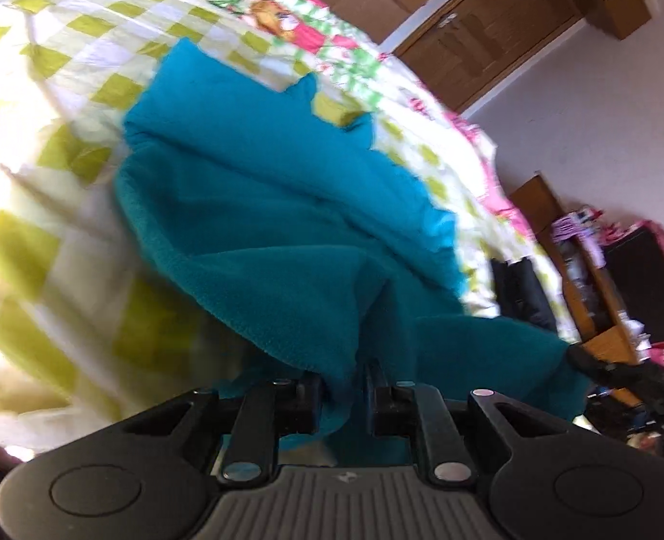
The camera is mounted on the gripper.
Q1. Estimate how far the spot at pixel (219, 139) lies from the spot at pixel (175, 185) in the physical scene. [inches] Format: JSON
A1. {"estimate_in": 3.1}

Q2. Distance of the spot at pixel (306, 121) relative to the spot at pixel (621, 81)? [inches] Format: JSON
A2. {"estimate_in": 111.9}

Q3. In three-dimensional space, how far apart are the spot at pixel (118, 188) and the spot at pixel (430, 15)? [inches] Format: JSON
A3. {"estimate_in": 119.4}

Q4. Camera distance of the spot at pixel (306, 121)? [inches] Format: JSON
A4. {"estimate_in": 15.7}

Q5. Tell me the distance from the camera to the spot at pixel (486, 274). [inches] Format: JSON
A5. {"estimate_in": 24.3}

